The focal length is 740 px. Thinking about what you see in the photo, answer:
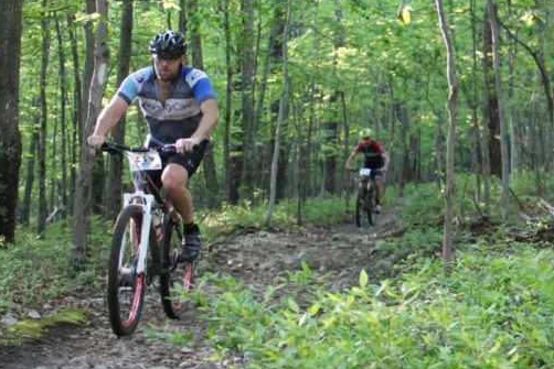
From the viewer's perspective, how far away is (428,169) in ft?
199

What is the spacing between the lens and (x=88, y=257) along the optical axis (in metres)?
8.64

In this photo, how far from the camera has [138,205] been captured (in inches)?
228

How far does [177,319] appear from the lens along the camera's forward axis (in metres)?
6.68

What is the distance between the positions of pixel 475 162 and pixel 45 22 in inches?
407

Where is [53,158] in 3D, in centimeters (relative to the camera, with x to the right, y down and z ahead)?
(-886, -106, 2956)

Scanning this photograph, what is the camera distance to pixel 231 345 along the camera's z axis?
315 cm

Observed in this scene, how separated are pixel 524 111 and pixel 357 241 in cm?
2821

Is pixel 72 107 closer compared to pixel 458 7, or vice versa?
pixel 458 7

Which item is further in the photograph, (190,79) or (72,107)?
(72,107)

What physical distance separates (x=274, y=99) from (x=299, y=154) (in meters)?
3.81

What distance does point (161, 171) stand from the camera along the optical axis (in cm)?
614

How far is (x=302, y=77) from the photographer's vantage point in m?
16.8

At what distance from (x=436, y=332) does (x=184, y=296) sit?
1.16 m

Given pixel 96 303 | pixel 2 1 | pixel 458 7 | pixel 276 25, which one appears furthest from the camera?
pixel 276 25

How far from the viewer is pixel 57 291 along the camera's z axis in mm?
7349

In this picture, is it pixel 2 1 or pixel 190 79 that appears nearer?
pixel 190 79

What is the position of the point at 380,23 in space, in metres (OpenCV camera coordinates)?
(1.97, -3.08, 13.96)

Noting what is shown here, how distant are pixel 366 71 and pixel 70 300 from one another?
16.1 m

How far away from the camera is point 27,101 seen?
997 inches

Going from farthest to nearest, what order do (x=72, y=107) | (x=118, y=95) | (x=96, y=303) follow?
(x=72, y=107)
(x=96, y=303)
(x=118, y=95)

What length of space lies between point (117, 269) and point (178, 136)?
4.36 feet

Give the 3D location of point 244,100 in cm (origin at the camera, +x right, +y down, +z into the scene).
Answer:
(-84, -217, 1903)
